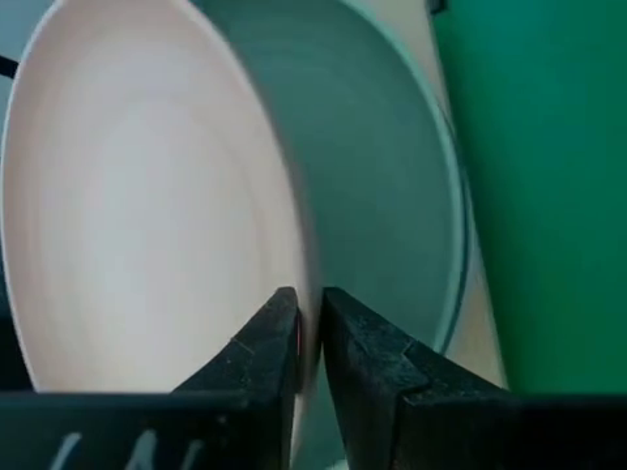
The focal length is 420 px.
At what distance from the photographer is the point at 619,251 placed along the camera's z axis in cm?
16.9

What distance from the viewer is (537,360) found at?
0.597ft

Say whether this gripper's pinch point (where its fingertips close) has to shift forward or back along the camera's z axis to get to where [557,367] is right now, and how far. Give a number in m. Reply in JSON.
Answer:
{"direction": "forward", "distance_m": 0.069}

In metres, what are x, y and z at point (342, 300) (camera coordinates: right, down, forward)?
(0.006, 0.015, 0.095)

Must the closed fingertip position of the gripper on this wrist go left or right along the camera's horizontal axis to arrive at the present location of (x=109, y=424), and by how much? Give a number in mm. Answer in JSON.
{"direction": "left", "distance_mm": 16}

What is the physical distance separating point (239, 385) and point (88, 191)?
0.16 m

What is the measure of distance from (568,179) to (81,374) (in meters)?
0.22

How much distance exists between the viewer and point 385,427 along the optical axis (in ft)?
0.21

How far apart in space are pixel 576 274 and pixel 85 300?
0.696ft

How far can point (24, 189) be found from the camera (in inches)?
7.61

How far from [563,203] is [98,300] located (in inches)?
8.02

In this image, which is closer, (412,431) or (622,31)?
(412,431)

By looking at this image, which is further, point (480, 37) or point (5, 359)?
point (5, 359)

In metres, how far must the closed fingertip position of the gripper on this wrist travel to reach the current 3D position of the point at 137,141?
0.11

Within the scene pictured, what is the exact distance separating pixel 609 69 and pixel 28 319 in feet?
0.88

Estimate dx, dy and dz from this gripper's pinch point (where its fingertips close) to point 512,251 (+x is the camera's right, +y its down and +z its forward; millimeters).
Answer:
(84, -13, 78)

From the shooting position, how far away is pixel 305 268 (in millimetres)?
101

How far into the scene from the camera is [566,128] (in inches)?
7.03

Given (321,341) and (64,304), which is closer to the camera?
(321,341)

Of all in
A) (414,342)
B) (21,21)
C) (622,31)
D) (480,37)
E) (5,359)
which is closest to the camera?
(414,342)

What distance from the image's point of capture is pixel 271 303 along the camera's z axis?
0.303 feet

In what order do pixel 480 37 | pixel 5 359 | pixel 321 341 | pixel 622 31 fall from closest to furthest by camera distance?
pixel 321 341 → pixel 622 31 → pixel 480 37 → pixel 5 359

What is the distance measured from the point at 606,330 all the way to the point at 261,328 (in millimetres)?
153

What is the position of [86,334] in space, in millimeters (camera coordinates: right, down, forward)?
(-103, 46, 183)

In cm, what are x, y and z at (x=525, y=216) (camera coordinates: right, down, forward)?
(8.8, -0.8, 18.5)

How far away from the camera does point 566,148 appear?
17.9 centimetres

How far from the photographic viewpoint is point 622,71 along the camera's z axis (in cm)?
17.0
